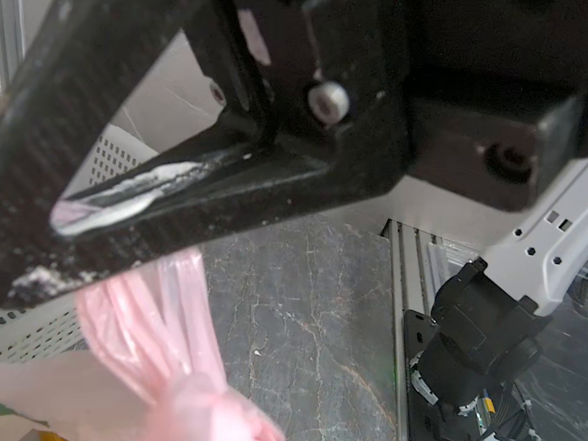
Which is farther away in this picture, the surface at [424, 244] or the surface at [518, 263]? -> surface at [424, 244]
Which is farther away in this picture, the surface at [50, 207] or the surface at [435, 376]? -> surface at [435, 376]
Which is farther away in this picture, the surface at [391, 371] or the surface at [549, 219]? -> surface at [391, 371]
I'd like the distance from the camera to the surface at [369, 154]. Give it in metres. Number only. -> 0.08
How far is the surface at [424, 244] away from the surface at [391, 371], in metres? Number only. -> 0.30
What distance separates the surface at [518, 263] from the surface at [50, 207], in metres? Number only. -> 0.38
